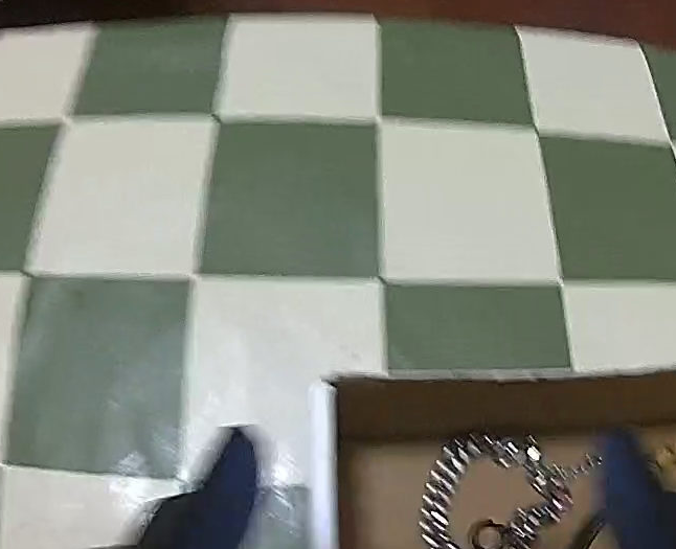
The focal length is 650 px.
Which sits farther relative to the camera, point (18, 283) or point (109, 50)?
point (109, 50)

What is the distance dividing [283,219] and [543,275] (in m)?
0.110

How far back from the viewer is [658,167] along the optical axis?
0.283 metres

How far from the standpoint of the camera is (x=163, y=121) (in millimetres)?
282

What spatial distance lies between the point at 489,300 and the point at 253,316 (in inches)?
3.66

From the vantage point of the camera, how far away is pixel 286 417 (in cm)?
23.0

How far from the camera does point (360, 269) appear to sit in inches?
10.03

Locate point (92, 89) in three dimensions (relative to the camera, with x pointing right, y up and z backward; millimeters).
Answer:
(-122, 89, -289)

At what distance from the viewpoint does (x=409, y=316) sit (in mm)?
247

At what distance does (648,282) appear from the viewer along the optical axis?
10.10 inches

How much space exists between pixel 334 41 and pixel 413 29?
0.042 m

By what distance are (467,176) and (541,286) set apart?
59 millimetres

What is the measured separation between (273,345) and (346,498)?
0.207 ft

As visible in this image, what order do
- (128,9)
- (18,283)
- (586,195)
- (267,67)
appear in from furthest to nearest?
(128,9) > (267,67) > (586,195) > (18,283)

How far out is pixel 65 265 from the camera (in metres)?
0.251

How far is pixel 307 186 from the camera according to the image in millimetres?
270

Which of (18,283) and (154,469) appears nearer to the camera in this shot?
(154,469)

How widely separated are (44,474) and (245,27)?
22.8cm

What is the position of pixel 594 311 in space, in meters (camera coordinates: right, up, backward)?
(0.106, -0.015, -0.251)

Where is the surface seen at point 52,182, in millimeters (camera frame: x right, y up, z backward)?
(-130, 40, -268)

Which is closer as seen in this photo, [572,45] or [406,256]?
[406,256]

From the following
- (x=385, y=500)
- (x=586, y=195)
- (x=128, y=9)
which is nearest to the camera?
(x=385, y=500)

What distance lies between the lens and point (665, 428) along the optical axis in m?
0.227
